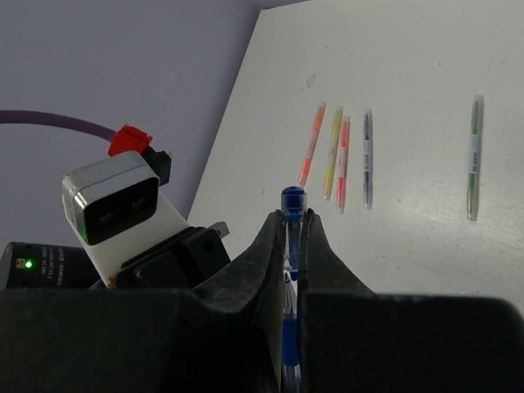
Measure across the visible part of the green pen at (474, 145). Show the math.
True span ≈ 15.6 cm
Edge pixels: (472, 220), (477, 95)
Span in the image = √((477 - 472)² + (220 - 95)²) = 125 px
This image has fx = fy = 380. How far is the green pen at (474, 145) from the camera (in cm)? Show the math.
Distance from the camera = focal length × true span / span in the image = 380 × 15.6 / 125 = 47.4 cm
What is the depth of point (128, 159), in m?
0.205
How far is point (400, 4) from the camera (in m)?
0.597
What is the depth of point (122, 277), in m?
0.208
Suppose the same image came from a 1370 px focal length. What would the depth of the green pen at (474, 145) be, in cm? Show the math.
Distance from the camera = focal length × true span / span in the image = 1370 × 15.6 / 125 = 171.0 cm
